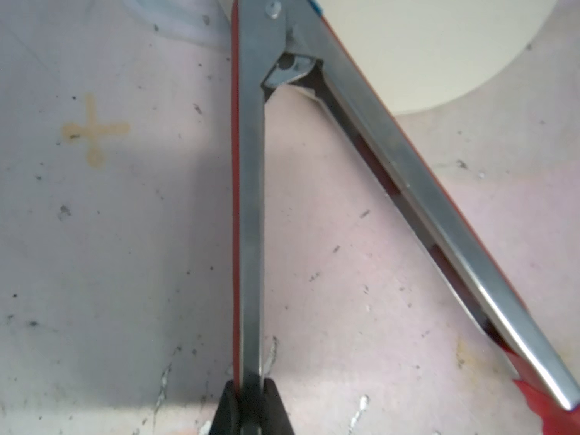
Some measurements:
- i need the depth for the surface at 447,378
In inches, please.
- 4.7 inches
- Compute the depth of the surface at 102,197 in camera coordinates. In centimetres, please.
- 8.7 centimetres
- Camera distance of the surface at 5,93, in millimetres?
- 80 millimetres
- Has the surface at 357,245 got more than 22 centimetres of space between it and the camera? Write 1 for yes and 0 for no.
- 0
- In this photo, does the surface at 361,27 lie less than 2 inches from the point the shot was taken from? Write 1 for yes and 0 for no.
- 0
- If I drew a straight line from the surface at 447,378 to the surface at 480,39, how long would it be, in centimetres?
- 12.5 centimetres
